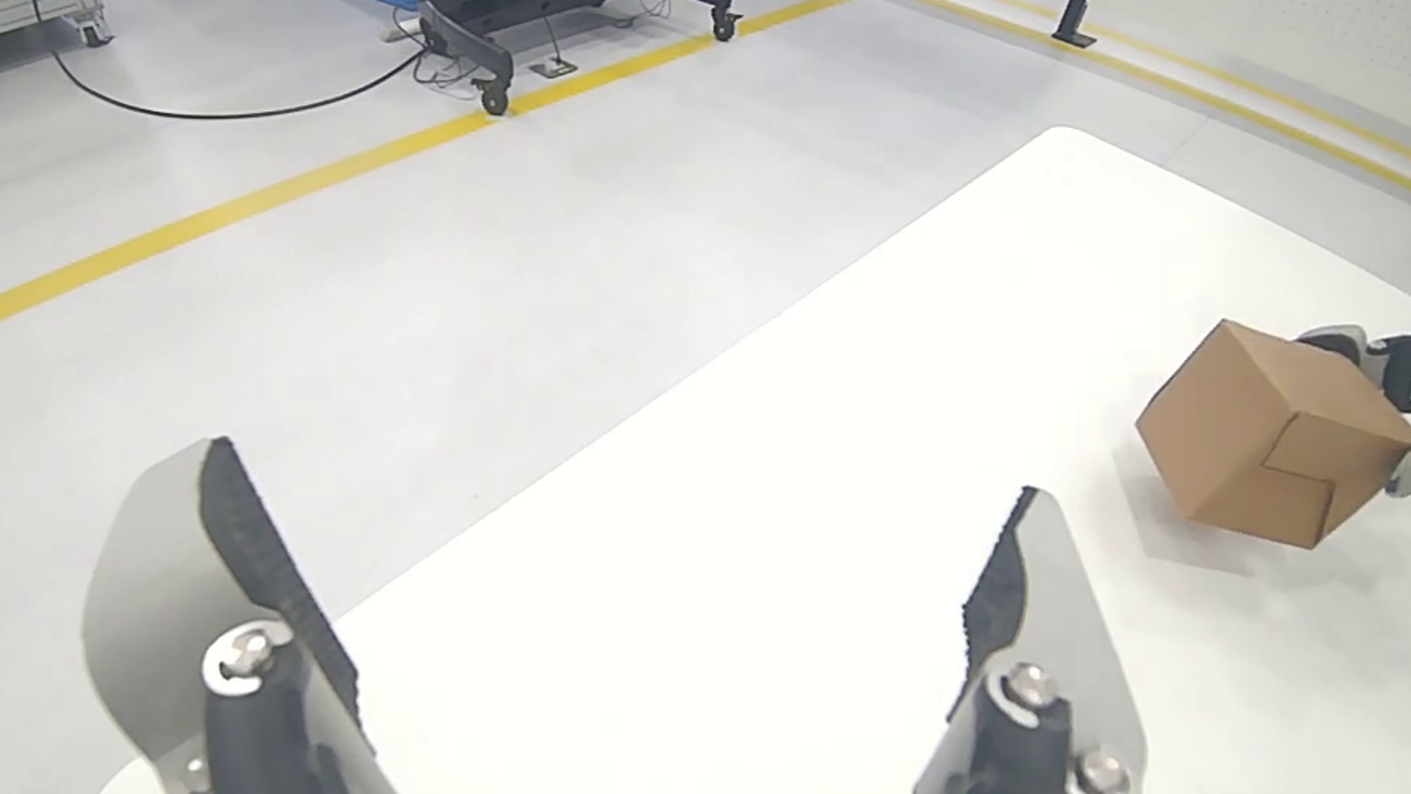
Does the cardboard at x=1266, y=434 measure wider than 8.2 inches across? No.
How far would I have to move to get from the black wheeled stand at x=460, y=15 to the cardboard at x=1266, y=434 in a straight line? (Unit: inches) 88.7 inches.
